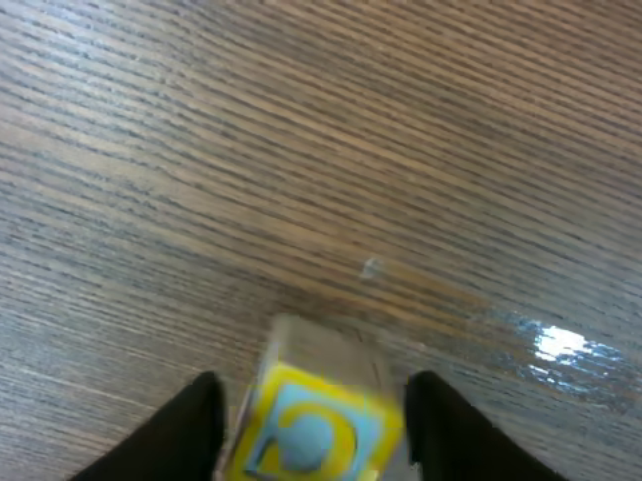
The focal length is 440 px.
Input: How far from the camera would you say the spot at pixel (x=607, y=55) is (centimetres)? Roughly is fine.
Output: ~11cm
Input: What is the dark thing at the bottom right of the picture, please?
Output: It appears to be one of the gripper's black fingers.
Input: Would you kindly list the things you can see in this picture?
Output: A toy block, two black gripper fingers, a wood-grain surface
Input: How far is the yellow-faced cube located at (x=314, y=430) from where the picture was taken (centimetres)? Roughly is fine.
Output: ~9cm
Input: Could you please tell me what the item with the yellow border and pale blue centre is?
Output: It looks like a small toy block with a yellow symbol on its face.
Input: How far away from the viewer does the spot at pixel (x=452, y=136) sit (centimetres)? Roughly is fine.
Output: ~11cm
Input: i need the depth for the spot at pixel (x=288, y=154)
(in centimetres) Roughly is fine.
Output: ~11cm
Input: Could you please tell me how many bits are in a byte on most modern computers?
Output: Eight bits
